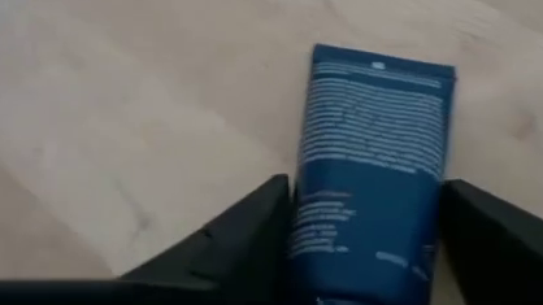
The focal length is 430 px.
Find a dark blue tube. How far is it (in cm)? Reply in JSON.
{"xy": [372, 165], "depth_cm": 9.2}
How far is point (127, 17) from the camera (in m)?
0.127
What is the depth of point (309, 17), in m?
0.130
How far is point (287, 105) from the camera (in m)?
0.114
